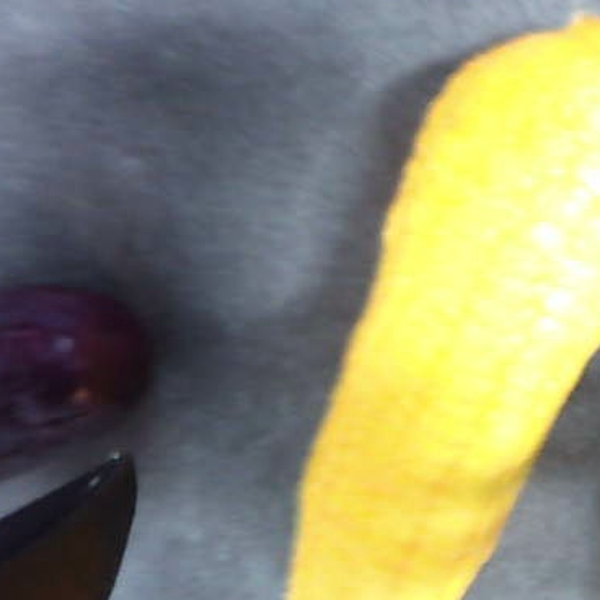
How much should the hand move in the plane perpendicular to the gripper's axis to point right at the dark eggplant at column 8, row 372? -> left by 78mm, up by 9mm
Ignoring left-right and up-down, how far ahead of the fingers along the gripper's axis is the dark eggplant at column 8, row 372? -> 25mm
